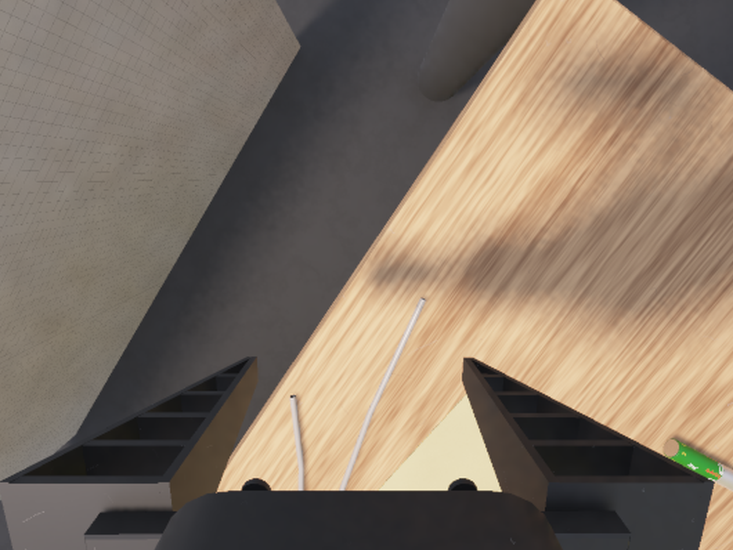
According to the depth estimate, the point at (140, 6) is 41.0cm from the camera.
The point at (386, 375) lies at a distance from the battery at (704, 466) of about 17.4cm.
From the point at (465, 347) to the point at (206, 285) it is 87.5cm.
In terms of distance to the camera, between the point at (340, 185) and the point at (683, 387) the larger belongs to the point at (340, 185).
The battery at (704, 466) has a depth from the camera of 23.7cm.
